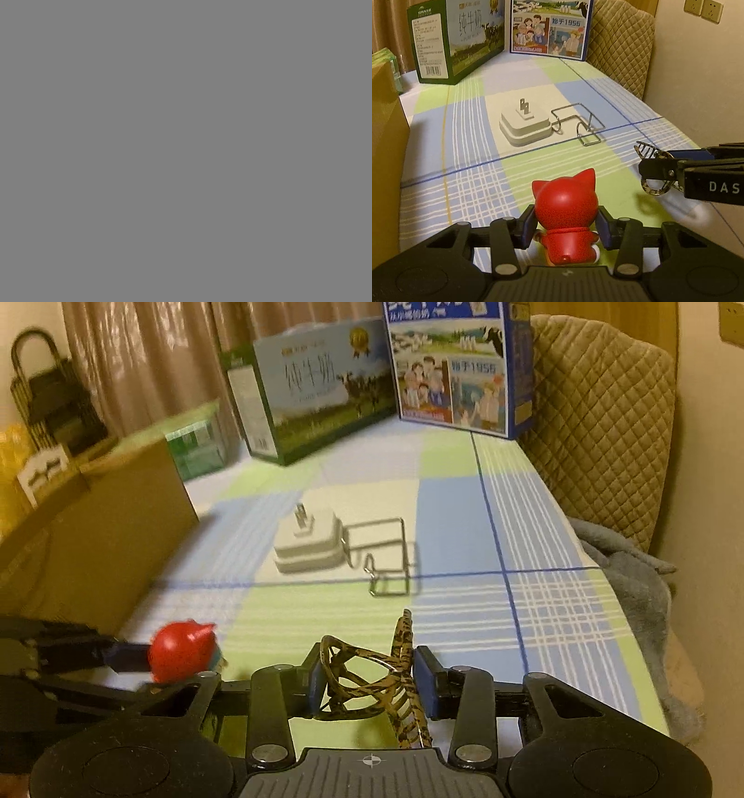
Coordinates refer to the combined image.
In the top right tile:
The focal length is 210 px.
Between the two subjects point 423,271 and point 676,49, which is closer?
point 423,271

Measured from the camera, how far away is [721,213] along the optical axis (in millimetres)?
206

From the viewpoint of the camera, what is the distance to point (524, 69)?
480mm

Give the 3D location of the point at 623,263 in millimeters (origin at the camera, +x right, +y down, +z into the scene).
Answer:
(22, 39, 62)

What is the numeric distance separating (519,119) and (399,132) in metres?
0.184

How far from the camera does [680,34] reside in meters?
0.659

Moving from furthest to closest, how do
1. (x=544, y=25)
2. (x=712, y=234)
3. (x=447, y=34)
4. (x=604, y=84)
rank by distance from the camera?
(x=544, y=25)
(x=604, y=84)
(x=447, y=34)
(x=712, y=234)

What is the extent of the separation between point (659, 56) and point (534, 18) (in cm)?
61.1

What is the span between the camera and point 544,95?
0.386 meters

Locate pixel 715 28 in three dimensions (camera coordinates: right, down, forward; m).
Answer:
(0.576, -0.470, 0.502)

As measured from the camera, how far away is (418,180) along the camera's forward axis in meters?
0.220

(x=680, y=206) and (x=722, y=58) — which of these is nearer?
(x=680, y=206)

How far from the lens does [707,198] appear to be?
100 millimetres

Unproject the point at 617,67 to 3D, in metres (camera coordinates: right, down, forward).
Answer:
(0.224, -0.325, 0.736)

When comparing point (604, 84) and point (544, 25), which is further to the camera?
point (544, 25)

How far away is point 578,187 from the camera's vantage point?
0.130 metres

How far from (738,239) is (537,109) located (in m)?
0.338

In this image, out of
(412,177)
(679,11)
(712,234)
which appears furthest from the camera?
(679,11)

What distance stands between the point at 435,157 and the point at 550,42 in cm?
44.1

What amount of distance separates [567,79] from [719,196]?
0.407 m

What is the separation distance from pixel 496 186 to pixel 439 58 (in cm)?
33.4

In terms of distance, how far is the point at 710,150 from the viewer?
0.169 meters

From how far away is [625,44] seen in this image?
68.7 cm
